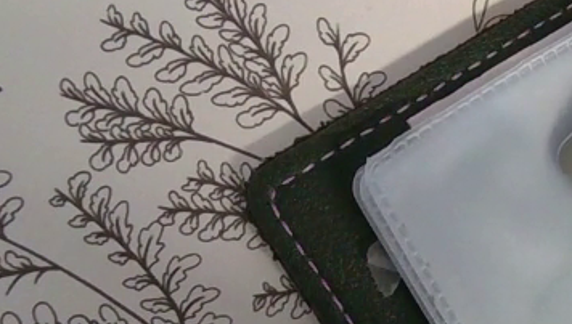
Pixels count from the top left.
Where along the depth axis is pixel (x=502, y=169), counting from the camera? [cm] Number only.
9.0

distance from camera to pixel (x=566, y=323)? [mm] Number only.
89

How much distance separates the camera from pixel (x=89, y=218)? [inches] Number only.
3.6

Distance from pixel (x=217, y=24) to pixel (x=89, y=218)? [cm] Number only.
2.9

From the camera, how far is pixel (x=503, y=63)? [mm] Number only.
94

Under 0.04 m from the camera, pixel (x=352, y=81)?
no

